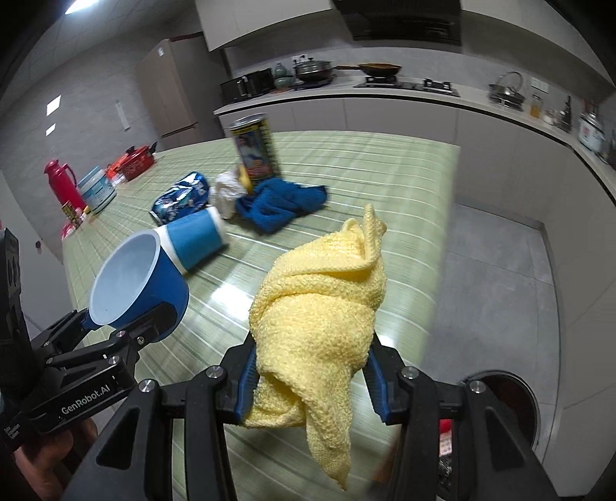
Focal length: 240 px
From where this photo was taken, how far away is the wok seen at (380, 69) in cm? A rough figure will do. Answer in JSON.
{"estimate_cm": 117}
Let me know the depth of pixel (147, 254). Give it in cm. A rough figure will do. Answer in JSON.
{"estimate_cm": 16}
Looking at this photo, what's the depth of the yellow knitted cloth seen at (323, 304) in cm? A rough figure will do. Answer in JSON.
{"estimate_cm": 9}
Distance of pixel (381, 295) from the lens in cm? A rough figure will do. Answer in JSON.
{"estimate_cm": 10}
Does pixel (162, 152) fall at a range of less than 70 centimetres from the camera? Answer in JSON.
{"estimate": false}
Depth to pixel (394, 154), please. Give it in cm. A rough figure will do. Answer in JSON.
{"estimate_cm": 38}
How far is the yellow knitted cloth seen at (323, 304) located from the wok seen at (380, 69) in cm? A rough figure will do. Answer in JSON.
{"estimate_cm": 183}
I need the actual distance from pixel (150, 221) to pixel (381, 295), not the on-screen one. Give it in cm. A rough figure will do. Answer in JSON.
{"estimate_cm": 49}
